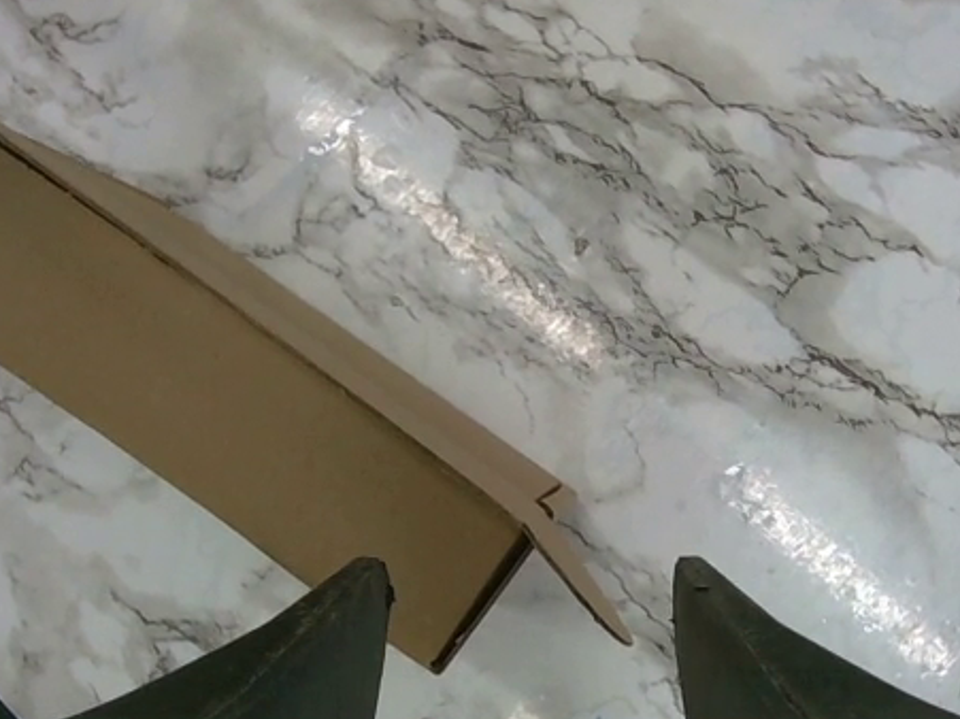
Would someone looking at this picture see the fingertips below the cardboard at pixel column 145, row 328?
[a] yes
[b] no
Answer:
a
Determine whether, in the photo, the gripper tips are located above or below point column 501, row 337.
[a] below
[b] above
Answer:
a
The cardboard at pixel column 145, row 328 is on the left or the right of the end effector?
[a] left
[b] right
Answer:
a
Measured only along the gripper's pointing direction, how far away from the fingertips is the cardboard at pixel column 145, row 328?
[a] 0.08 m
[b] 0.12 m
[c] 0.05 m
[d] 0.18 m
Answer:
a
